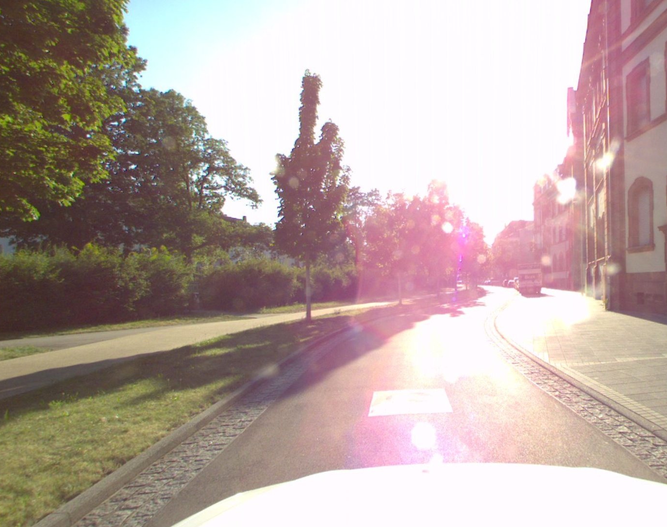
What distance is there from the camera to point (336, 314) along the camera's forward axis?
20666 mm

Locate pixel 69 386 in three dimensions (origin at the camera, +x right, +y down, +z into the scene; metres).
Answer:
(-3.53, 1.73, 7.71)

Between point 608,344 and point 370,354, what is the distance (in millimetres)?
5097

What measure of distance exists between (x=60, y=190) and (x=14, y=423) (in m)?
6.04

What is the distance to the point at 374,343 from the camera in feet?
38.5

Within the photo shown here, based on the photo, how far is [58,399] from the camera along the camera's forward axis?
6872 millimetres

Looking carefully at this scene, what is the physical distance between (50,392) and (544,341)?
8.95 metres

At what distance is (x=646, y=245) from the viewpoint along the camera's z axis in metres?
14.9

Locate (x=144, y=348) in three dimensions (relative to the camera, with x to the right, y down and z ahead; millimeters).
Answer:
(-3845, 1847, 11454)

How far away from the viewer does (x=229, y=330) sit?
50.7 feet

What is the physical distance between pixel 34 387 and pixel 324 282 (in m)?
25.2

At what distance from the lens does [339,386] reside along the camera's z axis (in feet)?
23.1

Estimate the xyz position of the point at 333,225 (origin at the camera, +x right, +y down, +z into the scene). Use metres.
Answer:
(0.17, -1.35, 17.62)

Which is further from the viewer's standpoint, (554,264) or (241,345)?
(554,264)

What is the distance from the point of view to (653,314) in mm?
13676

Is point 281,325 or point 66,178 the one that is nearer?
point 66,178

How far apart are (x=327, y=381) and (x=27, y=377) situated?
4.54 m

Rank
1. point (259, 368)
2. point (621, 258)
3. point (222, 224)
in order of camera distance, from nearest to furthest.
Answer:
1. point (259, 368)
2. point (621, 258)
3. point (222, 224)

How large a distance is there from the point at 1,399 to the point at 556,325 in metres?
12.1

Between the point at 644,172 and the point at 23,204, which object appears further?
the point at 644,172

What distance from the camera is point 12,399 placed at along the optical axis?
705cm

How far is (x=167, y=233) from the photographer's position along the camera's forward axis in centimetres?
5988

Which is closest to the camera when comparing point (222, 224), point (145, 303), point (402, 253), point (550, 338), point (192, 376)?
point (192, 376)
